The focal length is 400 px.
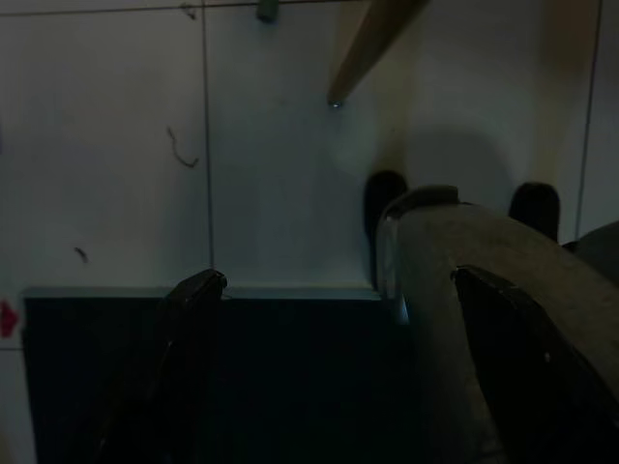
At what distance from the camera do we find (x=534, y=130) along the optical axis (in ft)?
1.966

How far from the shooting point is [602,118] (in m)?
0.590

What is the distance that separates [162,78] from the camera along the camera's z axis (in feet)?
2.045

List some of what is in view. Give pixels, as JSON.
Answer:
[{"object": "dark box", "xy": [270, 377]}]

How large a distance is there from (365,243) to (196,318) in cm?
56.1

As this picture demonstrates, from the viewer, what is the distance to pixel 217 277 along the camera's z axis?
0.103 m

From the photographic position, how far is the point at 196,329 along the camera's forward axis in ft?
0.280

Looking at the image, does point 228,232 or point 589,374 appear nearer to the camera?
point 589,374

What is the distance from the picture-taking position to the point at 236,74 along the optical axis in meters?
0.611

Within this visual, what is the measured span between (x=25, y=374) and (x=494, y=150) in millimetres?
907

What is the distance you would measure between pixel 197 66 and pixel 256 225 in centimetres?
26.7

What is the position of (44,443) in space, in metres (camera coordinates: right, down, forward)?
(-0.507, 0.401, 0.738)

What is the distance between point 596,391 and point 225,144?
2.022ft

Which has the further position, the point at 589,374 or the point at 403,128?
the point at 403,128

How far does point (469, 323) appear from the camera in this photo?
10.5cm

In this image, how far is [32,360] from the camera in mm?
715

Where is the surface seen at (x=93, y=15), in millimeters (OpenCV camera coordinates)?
(-349, -341, 618)
